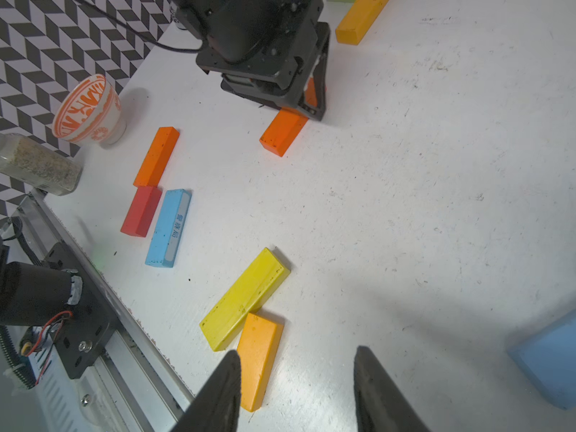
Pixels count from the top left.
> lateral offset of the amber block at 260,359 from the gripper fingers? Measure in cm.
Left: 1.9 centimetres.
> Which way, and how far, should the hand shift sideways to be centered on the yellow block at 244,299? Measure in cm.
Left: 3.4 centimetres.
> Tell me whether the jaws would still fall short of the yellow block at 244,299 once pushed 20 centimetres along their axis.
No.
